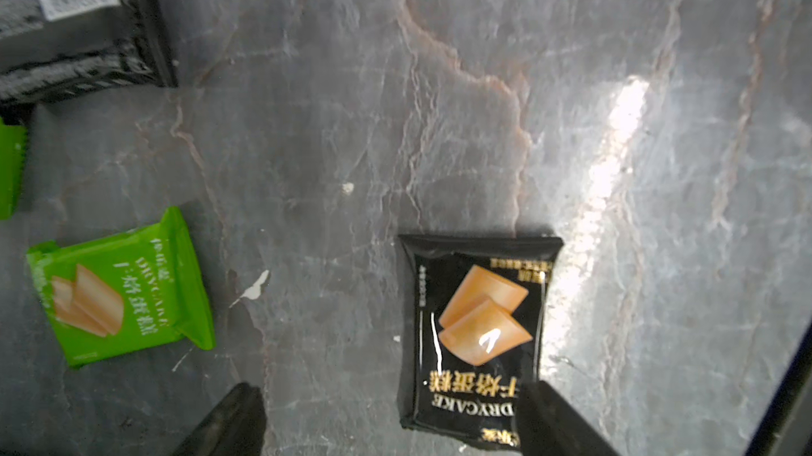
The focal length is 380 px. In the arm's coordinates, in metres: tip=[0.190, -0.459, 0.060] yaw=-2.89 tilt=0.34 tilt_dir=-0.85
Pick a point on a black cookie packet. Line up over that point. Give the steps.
Black cookie packet: at (478, 339)
Going straight down, the gripper lands at: (410, 302)
Gap right in the image ≈ 0.024 m
Gap up in the image ≈ -0.004 m
Image right, in the arm's axes = (cos(yaw), sin(yaw)) = (cos(-2.89), sin(-2.89)) = (-0.969, -0.249)
Image up, in the arm's axes = (-sin(yaw), cos(yaw)) = (0.249, -0.969)
Move = gap right × image right + gap up × image up = 0.024 × (-0.969, -0.249) + (-0.004) × (0.249, -0.969) = (-0.024, -0.002) m
Goal = tip + move = (0.190, -0.459) + (-0.024, -0.002) = (0.166, -0.461) m
Length of the move = √((-0.024)² + (-0.002)²) = 0.024 m
Lined up before moving (within 0.02 m)? 0.024 ≥ 0.02, so no
